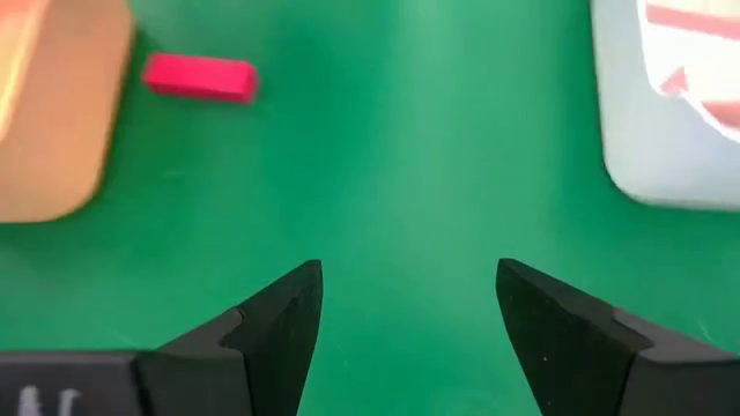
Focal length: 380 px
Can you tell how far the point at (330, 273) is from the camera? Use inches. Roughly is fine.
9 inches
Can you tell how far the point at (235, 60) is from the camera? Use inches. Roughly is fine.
11 inches
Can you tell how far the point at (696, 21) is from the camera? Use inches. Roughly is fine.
10 inches
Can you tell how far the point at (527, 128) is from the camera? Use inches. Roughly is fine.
9 inches
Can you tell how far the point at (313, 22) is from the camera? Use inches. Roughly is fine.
11 inches
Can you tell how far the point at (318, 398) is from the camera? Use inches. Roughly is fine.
8 inches
